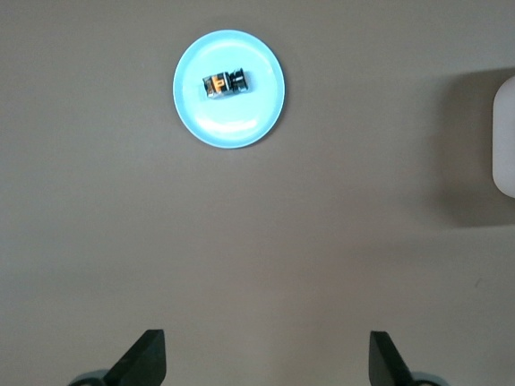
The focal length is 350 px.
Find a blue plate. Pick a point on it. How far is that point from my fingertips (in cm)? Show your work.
Where the fingertips would meet: at (267, 350), depth ~ 16.4 cm
Blue plate: at (227, 121), depth ~ 58.7 cm
Ahead = object depth - fingertip depth = 58.7 - 16.4 = 42.3 cm
Right of the fingertips ~ -9.4 cm
Down from the fingertips ~ -22.7 cm
Distance = sqrt(ahead**2 + right**2 + down**2) = sqrt(42.3**2 + (-9.4)**2 + (-22.7)**2) = 48.9 cm
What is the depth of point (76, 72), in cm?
59.1
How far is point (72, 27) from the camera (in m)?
0.578
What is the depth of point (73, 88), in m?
0.596
